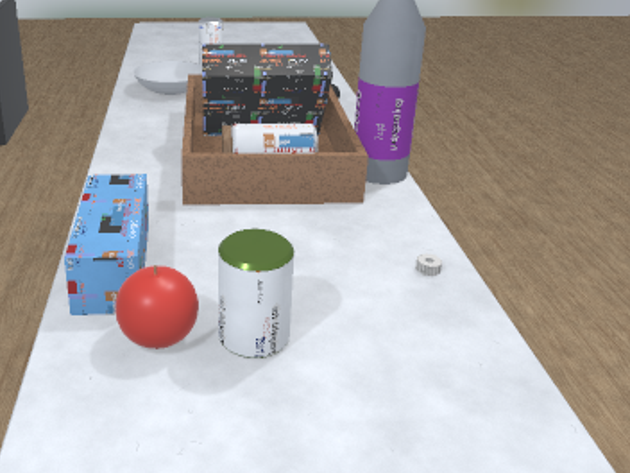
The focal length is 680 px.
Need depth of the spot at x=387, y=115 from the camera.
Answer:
99.1 centimeters
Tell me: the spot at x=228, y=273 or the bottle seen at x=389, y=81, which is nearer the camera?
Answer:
the spot at x=228, y=273
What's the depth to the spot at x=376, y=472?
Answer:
58.7 centimeters
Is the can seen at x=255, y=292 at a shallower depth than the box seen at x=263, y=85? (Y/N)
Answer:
Y
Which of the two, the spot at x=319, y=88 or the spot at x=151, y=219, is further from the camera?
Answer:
the spot at x=319, y=88
